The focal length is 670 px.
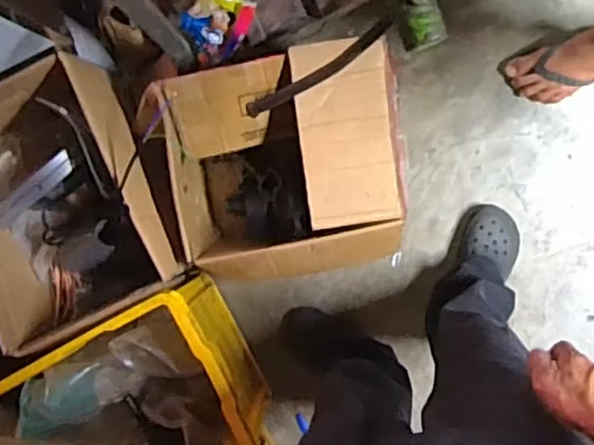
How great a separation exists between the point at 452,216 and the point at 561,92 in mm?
306

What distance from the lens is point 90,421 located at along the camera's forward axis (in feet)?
3.833

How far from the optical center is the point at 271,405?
1.340 metres

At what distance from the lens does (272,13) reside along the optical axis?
1162 mm

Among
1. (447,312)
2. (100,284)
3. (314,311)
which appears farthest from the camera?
(314,311)

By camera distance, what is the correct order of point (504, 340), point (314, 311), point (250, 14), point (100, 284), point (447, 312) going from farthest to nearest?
point (314, 311) → point (100, 284) → point (250, 14) → point (447, 312) → point (504, 340)

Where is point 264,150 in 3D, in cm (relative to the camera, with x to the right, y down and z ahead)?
(-5.7, -12.5, 120.4)

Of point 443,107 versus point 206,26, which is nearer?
point 206,26

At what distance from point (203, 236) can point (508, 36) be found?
2.436 ft

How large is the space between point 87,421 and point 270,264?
43.6cm

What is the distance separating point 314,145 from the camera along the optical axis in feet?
3.486

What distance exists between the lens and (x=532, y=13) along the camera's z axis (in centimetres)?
133.9

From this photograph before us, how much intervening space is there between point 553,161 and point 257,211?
23.16 inches

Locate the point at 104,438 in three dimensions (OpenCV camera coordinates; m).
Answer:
(-0.341, 0.383, 1.165)

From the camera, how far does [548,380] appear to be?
62.3 centimetres

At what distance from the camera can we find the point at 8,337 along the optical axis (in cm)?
110.7

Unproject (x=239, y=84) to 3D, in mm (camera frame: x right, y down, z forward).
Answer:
(-90, -213, 1073)

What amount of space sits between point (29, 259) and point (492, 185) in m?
0.898

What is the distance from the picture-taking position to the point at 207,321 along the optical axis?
48.43 inches

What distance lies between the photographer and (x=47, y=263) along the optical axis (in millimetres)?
1251

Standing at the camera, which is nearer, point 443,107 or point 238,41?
point 238,41

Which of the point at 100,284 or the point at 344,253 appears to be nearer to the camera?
the point at 344,253

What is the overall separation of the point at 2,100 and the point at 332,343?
0.765m
